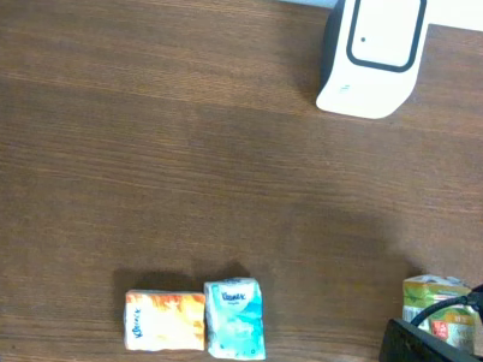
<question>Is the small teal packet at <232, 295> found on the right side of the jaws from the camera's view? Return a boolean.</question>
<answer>True</answer>
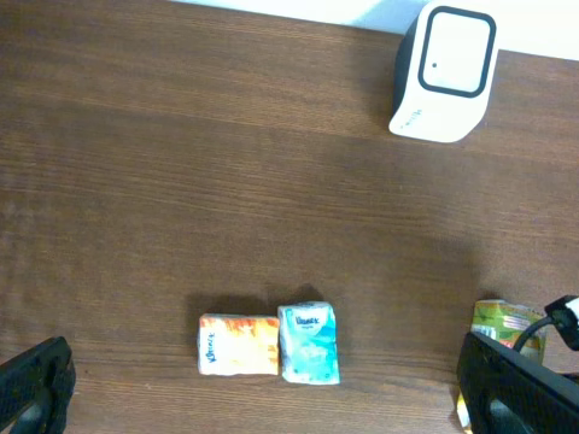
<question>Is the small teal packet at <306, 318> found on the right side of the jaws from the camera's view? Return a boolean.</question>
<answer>True</answer>
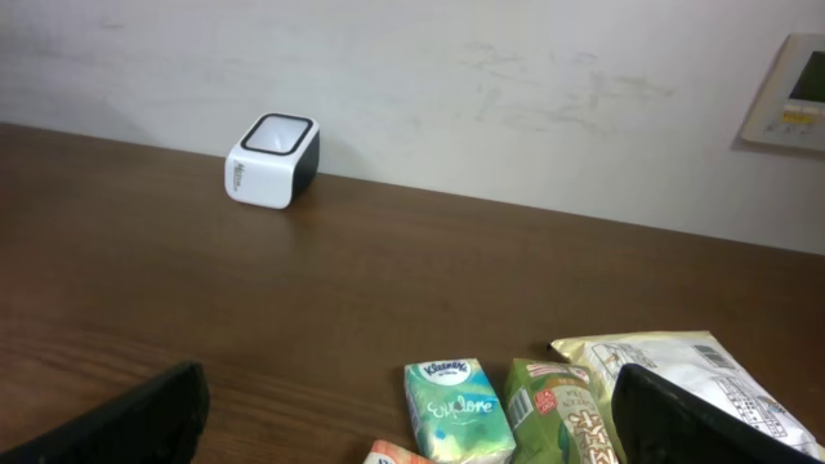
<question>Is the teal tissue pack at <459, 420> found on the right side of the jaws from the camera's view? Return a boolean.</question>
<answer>True</answer>
